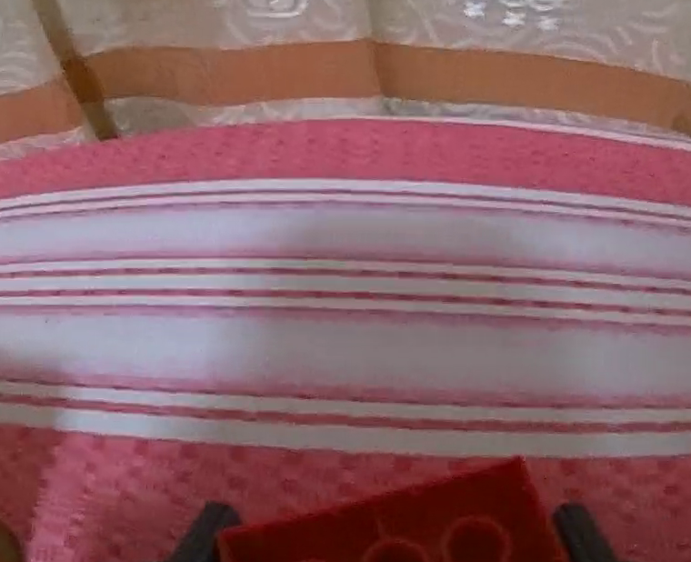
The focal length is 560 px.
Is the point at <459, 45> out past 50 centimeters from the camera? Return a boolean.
false
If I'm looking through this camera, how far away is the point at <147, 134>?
28.0 centimeters
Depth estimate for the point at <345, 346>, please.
15.5 centimeters
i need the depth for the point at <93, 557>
11.2 centimeters
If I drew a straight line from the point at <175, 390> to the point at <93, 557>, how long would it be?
5.2 centimeters
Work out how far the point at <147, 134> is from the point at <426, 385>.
21.6 centimeters
